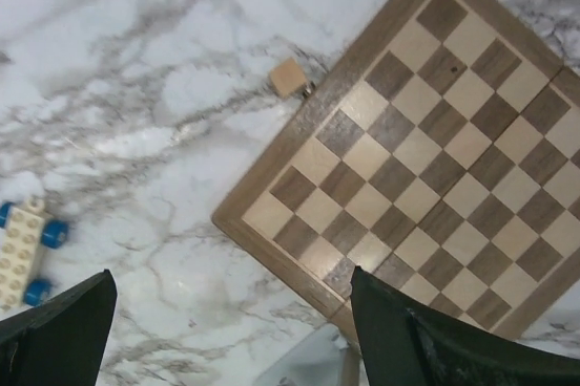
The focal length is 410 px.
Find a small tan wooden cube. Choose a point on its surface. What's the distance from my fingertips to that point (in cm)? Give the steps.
Where the fingertips would meet: pixel (231, 281), depth ≈ 14.9 cm
Small tan wooden cube: pixel (288, 77), depth ≈ 34.5 cm
Ahead = object depth - fingertip depth = 34.5 - 14.9 = 19.6 cm
Right of the fingertips ≈ 3.9 cm
Down from the fingertips ≈ -14.5 cm
Total distance = sqrt(ahead^2 + right^2 + down^2) = sqrt(19.6^2 + 3.9^2 + (-14.5)^2) = 24.7 cm
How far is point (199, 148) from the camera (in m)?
0.384
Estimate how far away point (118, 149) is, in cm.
38.8
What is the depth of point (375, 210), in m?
0.360
